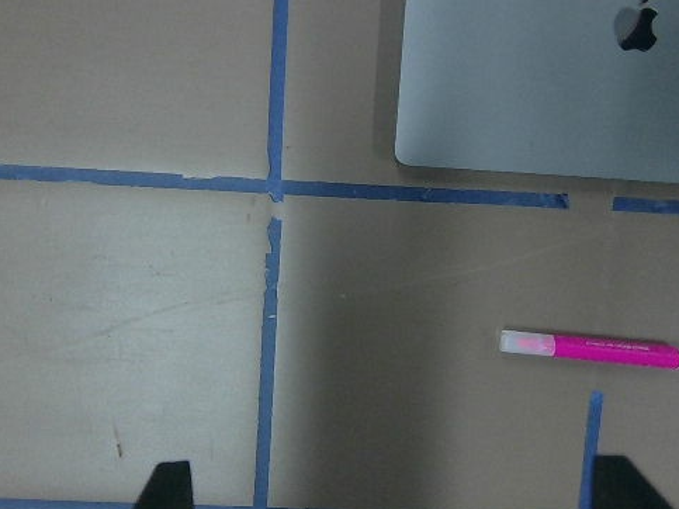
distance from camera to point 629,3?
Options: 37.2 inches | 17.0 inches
17.0 inches
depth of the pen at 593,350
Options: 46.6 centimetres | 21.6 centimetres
46.6 centimetres
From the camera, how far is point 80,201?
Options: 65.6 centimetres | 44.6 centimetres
44.6 centimetres
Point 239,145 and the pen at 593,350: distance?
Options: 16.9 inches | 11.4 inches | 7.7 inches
11.4 inches
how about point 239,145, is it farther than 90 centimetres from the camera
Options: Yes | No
No
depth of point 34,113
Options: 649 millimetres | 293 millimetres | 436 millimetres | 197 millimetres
436 millimetres
